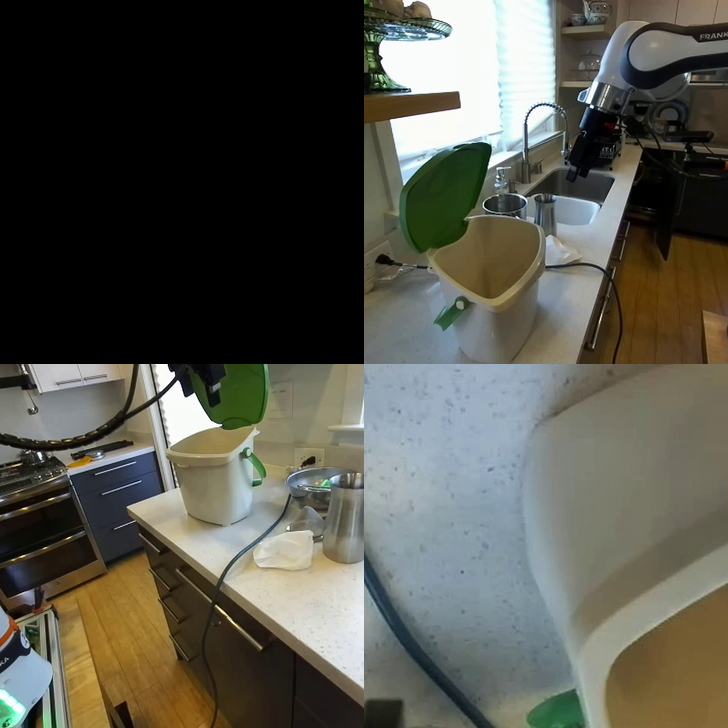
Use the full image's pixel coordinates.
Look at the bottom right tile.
the spot at pixel 579,654 camera distance ... 30.9 cm
the spot at pixel 577,609 camera distance ... 32.5 cm
the spot at pixel 507,384 camera distance ... 47.1 cm
the spot at pixel 658,461 camera distance ... 38.2 cm
